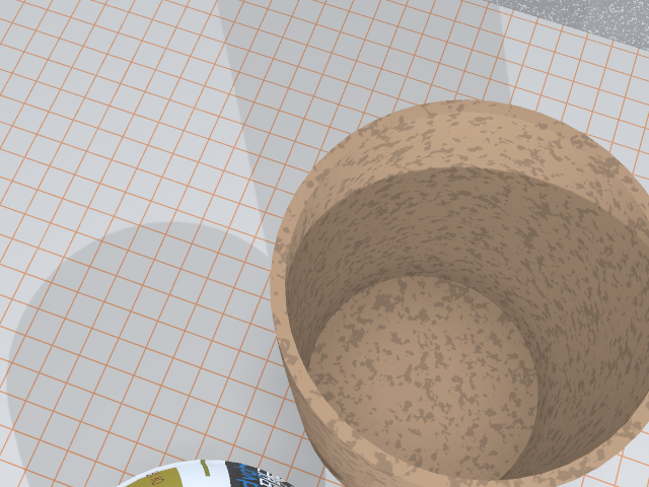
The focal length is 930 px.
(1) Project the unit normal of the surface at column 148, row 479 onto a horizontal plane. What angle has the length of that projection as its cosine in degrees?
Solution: 7
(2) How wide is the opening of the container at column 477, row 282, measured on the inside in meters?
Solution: 0.13
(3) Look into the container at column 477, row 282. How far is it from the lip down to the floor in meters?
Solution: 0.16
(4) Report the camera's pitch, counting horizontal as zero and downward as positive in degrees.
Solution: 70
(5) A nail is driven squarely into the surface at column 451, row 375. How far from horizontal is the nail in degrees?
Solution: 90
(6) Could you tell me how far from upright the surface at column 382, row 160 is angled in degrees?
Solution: 1
